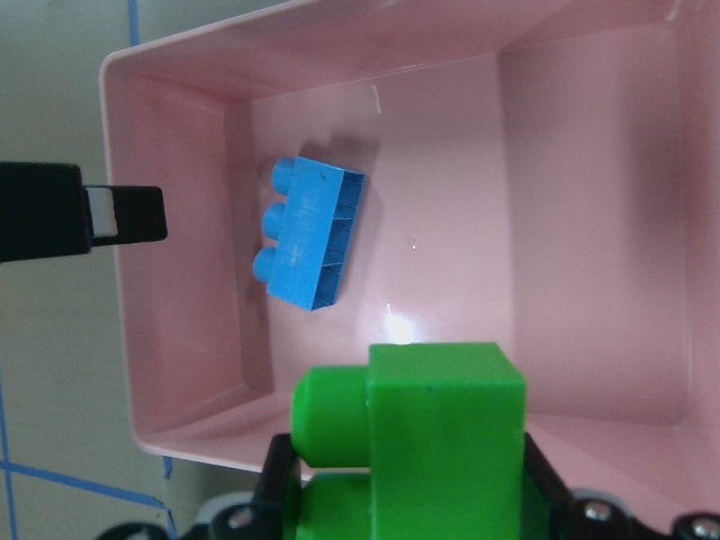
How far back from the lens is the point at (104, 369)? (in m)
0.482 m.
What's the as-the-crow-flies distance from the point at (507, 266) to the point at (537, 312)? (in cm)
3.2 cm.
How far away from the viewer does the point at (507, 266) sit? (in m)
0.315 m.
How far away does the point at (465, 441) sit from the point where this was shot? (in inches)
5.1 in.
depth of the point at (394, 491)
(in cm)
13.3 cm.
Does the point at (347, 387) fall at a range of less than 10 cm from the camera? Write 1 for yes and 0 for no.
0
